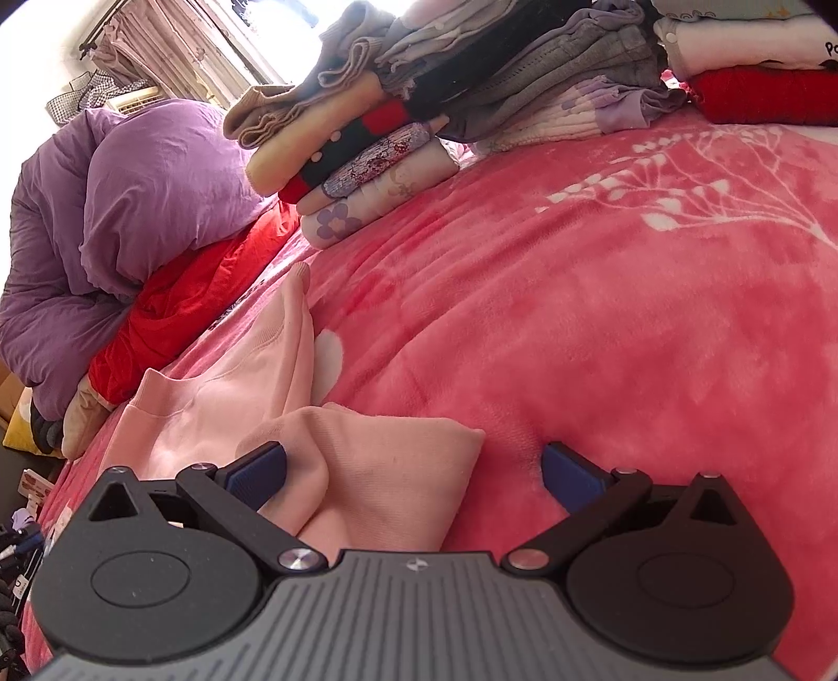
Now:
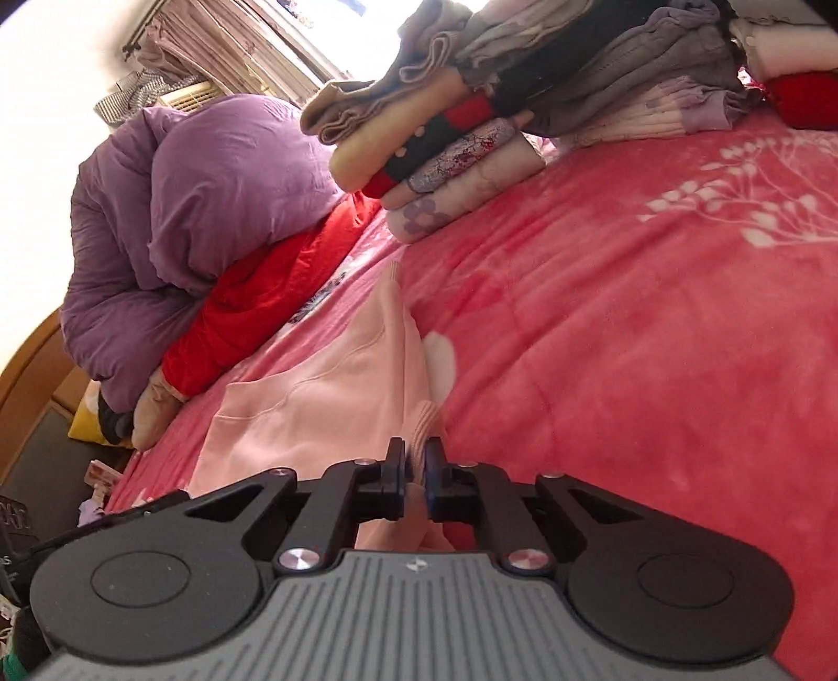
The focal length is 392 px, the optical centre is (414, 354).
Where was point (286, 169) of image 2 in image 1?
[214, 175]
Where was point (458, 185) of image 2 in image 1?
[370, 189]
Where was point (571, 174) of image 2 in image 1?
[480, 175]
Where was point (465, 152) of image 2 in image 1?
[378, 156]
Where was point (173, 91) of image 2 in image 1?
[121, 94]
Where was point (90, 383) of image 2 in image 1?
[24, 390]
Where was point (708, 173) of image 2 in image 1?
[616, 165]
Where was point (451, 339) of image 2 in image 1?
[341, 336]
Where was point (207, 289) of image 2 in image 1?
[133, 295]
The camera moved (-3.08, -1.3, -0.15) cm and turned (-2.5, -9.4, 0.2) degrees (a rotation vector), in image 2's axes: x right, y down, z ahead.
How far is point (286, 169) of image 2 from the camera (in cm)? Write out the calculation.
In image 1: (214, 175)
Lens distortion: too large to triangulate
Estimated depth ≈ 61.5 cm
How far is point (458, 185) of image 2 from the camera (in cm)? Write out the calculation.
In image 1: (370, 189)
Lens distortion: too large to triangulate
Estimated depth ≈ 39.6 cm
